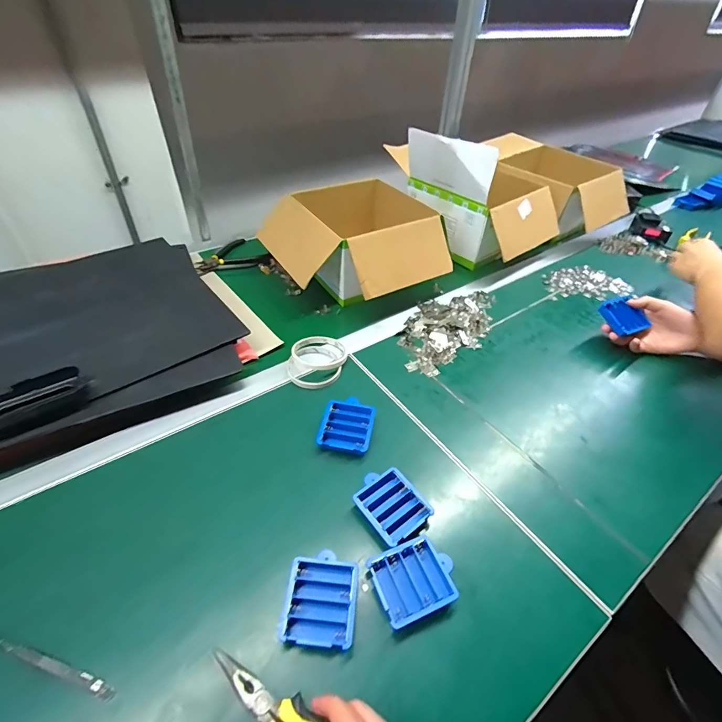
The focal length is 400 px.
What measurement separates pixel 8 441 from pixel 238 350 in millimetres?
284

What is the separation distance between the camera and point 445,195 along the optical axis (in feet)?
2.660

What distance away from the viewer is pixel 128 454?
1.596 feet

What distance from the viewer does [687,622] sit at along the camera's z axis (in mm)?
614

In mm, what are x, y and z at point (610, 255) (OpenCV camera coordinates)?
(575, -243, 915)

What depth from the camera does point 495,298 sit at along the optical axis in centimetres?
76.9

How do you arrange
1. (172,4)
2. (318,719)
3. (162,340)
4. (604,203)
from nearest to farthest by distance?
1. (318,719)
2. (162,340)
3. (604,203)
4. (172,4)

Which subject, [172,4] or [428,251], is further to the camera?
[172,4]

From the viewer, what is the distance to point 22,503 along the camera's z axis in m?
0.431

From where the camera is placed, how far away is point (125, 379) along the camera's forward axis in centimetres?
50.9

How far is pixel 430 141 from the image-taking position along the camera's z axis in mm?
742

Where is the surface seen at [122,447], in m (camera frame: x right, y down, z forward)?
(-0.294, 0.107, 0.489)

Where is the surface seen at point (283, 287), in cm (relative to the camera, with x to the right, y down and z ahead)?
(-15.3, -14.5, 78.1)

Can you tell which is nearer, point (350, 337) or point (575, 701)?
point (350, 337)

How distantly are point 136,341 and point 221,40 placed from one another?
141.8cm

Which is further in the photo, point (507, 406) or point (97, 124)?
point (97, 124)

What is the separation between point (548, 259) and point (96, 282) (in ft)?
2.954

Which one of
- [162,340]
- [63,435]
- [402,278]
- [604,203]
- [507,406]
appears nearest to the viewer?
[63,435]

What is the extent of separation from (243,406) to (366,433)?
6.97 inches

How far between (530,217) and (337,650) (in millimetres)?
809

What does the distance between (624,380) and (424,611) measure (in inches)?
19.60

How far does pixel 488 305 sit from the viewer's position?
0.748 m

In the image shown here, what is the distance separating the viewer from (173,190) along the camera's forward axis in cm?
110.1
